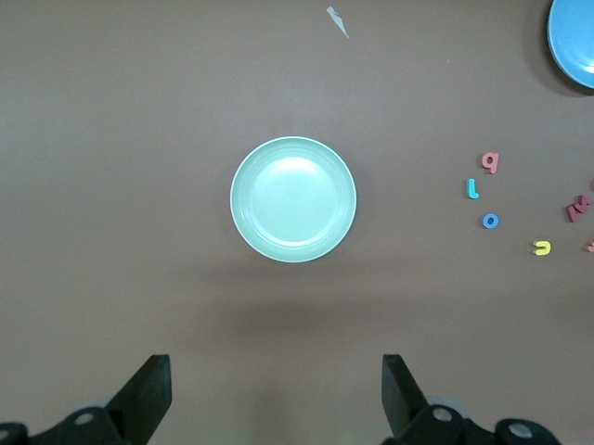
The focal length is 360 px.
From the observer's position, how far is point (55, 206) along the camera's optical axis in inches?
23.03

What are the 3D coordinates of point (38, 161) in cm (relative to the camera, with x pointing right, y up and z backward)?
(-42.2, 10.5, -57.5)

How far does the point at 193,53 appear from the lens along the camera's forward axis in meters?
0.55

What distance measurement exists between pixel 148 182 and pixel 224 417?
43.1 cm

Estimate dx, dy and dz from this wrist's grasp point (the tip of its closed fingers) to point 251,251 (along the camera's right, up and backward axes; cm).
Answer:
(-6.9, 2.1, -43.2)

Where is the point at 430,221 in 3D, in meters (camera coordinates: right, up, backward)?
(0.215, 0.009, -0.591)

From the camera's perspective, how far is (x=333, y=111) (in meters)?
0.57

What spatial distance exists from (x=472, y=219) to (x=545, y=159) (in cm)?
14.9

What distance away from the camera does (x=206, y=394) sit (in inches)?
24.83

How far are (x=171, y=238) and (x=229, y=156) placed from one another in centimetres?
16.7

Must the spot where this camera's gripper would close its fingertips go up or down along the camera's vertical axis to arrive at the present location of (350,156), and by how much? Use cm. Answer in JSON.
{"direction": "up", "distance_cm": 17.5}

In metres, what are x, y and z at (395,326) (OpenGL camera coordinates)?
(0.164, -0.172, -0.614)

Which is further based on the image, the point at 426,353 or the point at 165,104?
the point at 426,353

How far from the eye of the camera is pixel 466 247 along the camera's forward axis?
0.60 metres

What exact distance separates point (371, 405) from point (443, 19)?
0.65 m

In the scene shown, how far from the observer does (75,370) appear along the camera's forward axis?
62.4 centimetres

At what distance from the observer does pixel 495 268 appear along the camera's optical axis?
60.2 cm

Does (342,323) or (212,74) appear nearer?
(212,74)

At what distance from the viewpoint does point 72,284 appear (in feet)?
1.98

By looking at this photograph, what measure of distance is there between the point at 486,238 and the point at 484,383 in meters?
0.26

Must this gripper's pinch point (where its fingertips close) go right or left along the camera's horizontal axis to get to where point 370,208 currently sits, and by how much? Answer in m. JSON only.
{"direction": "right", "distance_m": 0.126}

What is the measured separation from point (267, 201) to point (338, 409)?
0.39m

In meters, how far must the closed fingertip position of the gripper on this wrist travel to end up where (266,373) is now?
0.50

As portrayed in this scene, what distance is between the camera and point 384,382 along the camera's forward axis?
0.14 m
